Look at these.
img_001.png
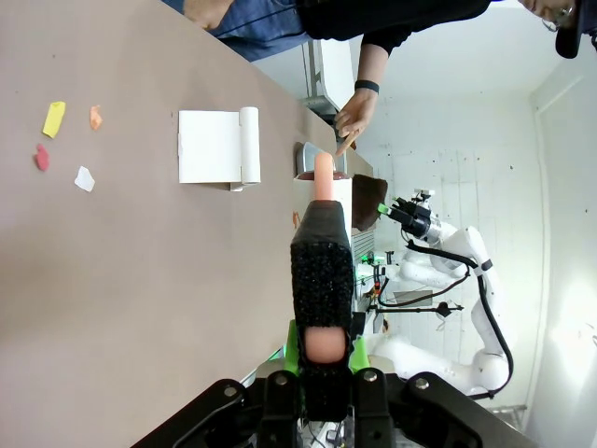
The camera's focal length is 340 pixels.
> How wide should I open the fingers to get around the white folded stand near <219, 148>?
~4.4 inches
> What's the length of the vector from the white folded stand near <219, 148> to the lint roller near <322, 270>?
~15.6 inches
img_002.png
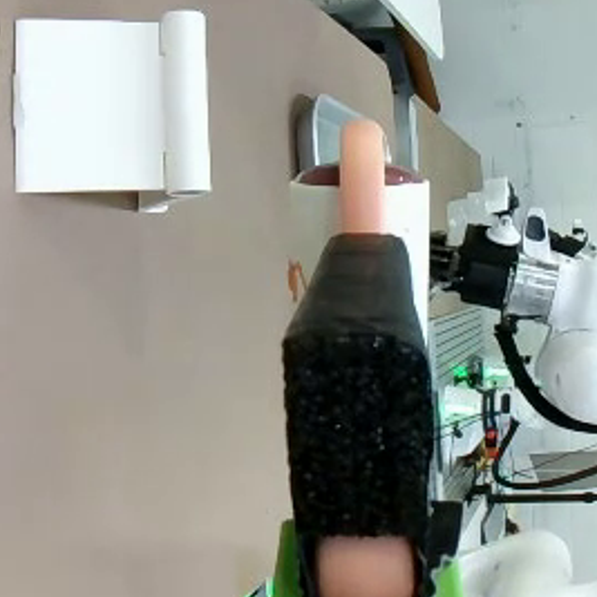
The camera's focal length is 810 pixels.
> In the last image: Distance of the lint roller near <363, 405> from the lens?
~3.6 inches
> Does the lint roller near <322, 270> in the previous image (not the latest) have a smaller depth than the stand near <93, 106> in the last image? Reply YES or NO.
YES
